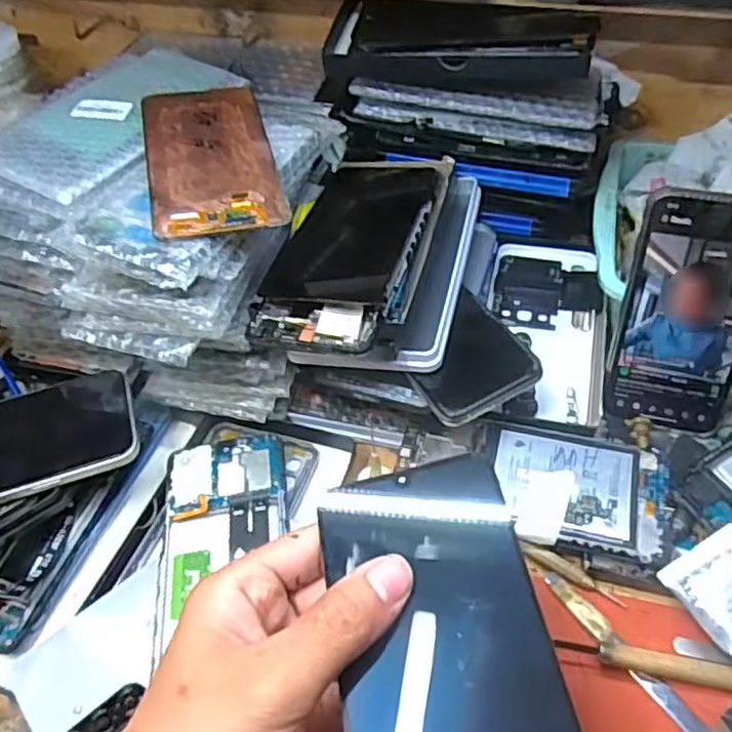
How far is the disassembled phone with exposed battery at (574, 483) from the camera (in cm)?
39.3
